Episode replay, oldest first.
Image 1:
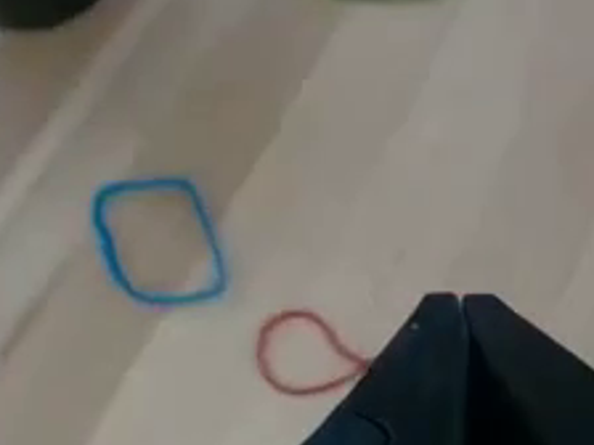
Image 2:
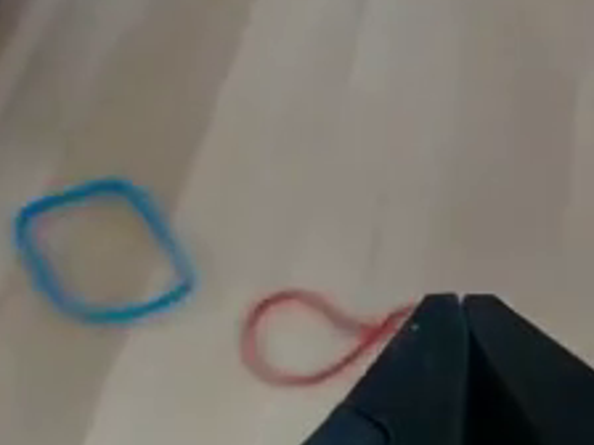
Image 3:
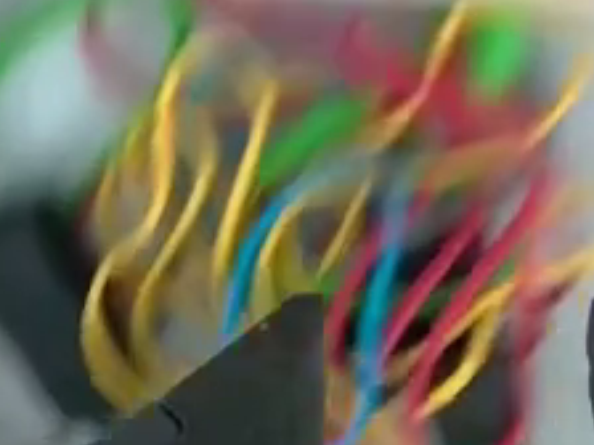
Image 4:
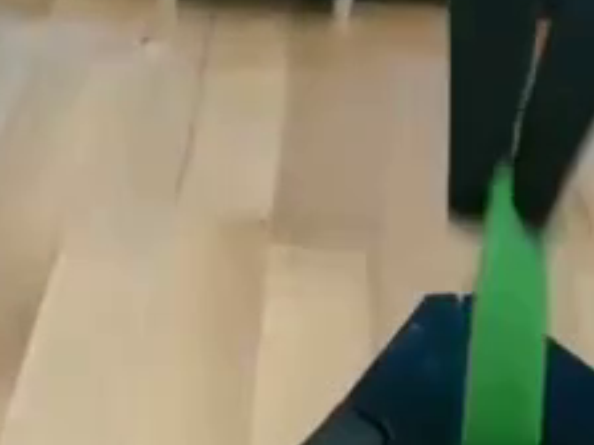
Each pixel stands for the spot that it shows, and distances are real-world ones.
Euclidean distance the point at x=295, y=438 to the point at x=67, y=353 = 10 cm
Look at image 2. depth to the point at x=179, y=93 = 34 cm
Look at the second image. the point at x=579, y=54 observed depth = 34 cm
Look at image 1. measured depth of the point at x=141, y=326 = 35 cm
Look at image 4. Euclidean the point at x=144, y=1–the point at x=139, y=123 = 11 cm
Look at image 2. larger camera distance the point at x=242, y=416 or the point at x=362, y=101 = the point at x=362, y=101
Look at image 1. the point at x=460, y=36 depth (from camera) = 39 cm
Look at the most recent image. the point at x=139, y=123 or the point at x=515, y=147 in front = the point at x=515, y=147
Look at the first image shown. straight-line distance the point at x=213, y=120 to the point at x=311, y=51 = 6 cm
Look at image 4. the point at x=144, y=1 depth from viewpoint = 52 cm
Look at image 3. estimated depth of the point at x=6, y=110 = 19 cm
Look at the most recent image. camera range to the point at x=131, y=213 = 41 cm
